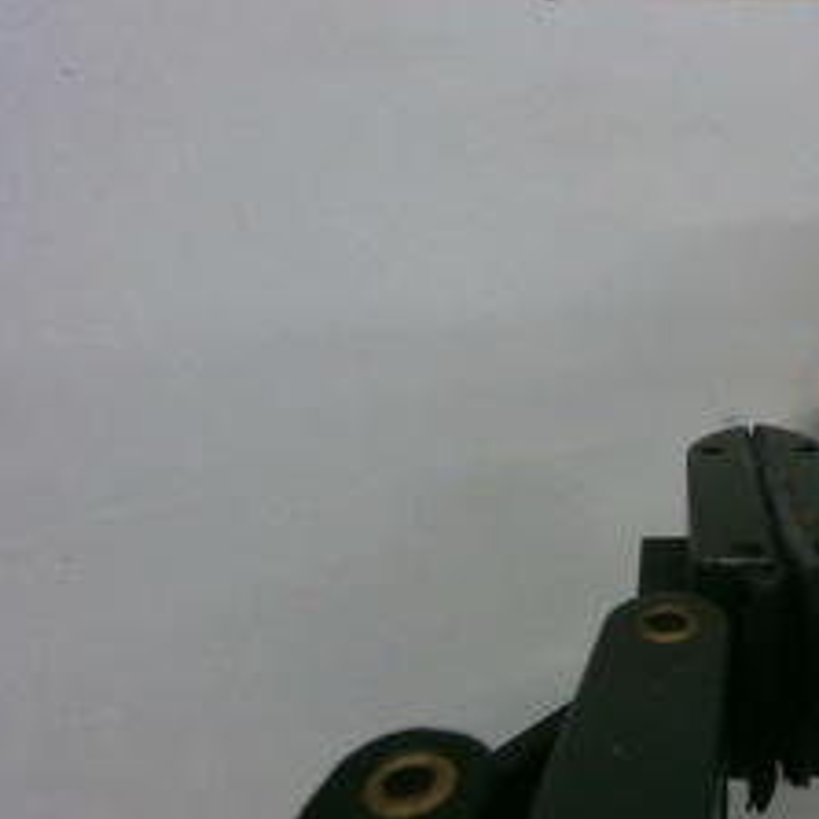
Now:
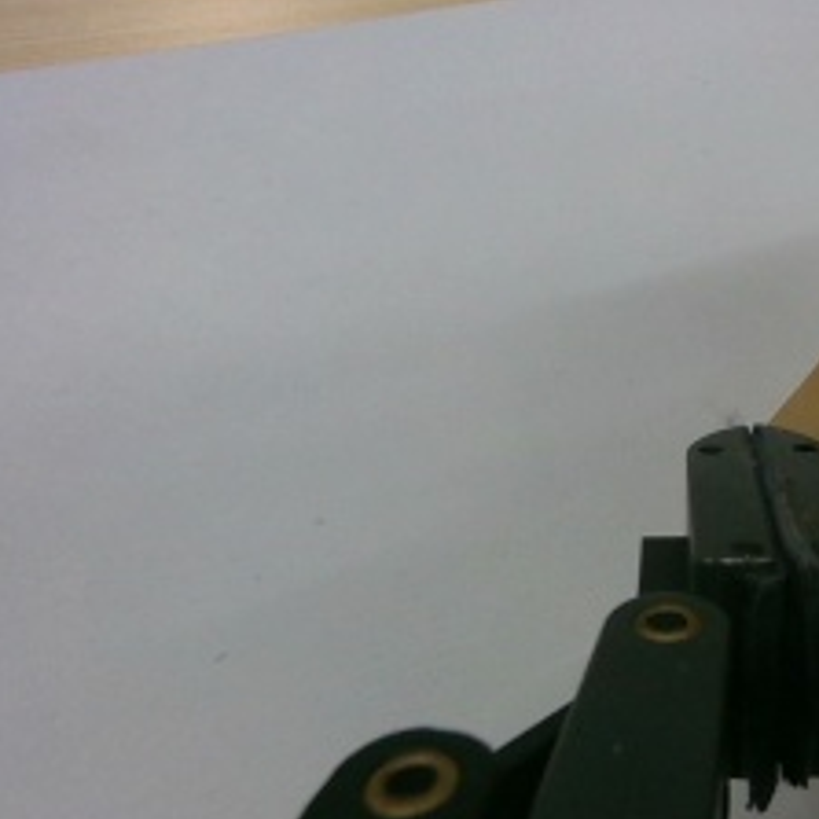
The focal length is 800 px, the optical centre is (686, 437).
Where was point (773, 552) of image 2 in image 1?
on the gripper
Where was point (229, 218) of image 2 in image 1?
out of view
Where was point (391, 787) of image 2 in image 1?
on the gripper
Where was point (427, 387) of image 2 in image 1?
out of view
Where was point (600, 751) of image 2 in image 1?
on the gripper
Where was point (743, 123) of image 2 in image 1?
out of view
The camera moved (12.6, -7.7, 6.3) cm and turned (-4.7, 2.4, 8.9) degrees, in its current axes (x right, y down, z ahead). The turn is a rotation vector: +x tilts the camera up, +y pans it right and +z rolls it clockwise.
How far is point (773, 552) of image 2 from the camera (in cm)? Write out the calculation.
Same point in image 1: it moves with the camera, so can't triangulate
Depth by eye ≈ 7.9 cm
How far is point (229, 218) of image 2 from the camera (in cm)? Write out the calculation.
Same point in image 1: out of view, so can't triangulate
Depth by eye ≈ 16.7 cm
